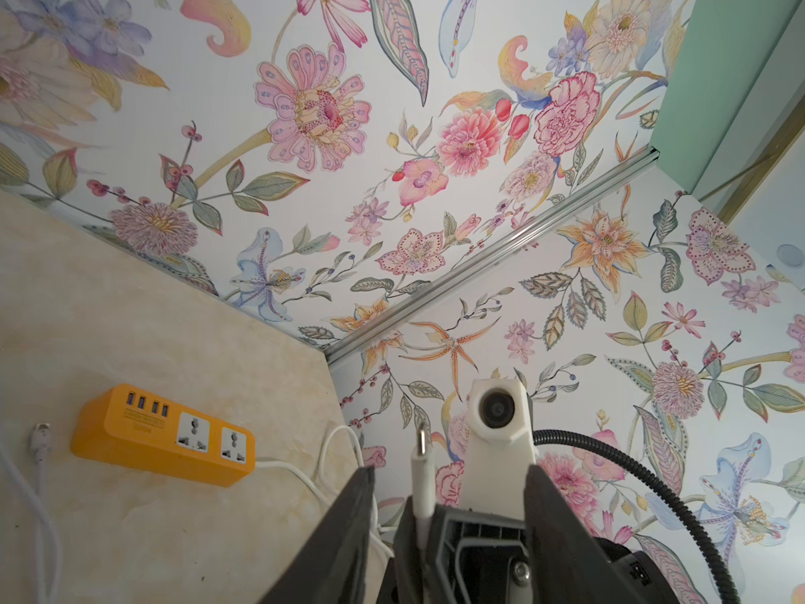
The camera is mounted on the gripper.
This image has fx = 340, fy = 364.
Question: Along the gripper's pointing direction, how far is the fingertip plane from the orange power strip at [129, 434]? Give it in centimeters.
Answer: About 14 cm along the axis.

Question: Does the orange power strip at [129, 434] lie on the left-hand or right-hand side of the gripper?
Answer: Left, I think.

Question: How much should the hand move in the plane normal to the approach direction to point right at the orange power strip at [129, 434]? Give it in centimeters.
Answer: It's 27 cm left and 14 cm down.

